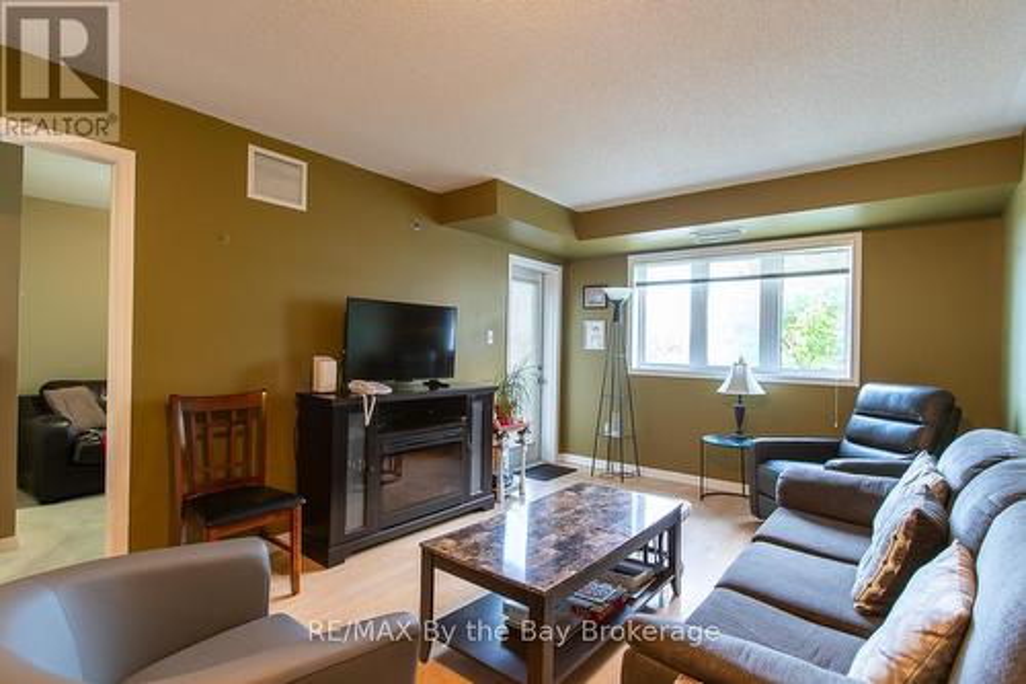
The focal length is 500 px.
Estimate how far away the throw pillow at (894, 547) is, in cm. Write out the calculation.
Endpoints: (944, 507), (854, 609)
Real size ≈ 40.3 cm
Apparent size = √((944 - 854)² + (609 - 507)²) = 136 px
Distance = focal length × real size / apparent size = 500 × 40.3 / 136 = 148.2 cm
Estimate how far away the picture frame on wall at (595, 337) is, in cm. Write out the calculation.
Endpoints: (594, 319), (594, 350)
Real size ≈ 31.5 cm
Apparent size = 350 - 319 = 31 px
Distance = focal length × real size / apparent size = 500 × 31.5 / 31 = 508.1 cm
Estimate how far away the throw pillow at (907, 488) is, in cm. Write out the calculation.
Endpoints: (932, 455), (875, 530)
Real size ≈ 34.9 cm
Apparent size = √((932 - 875)² + (530 - 455)²) = 94 px
Distance = focal length × real size / apparent size = 500 × 34.9 / 94 = 185.6 cm
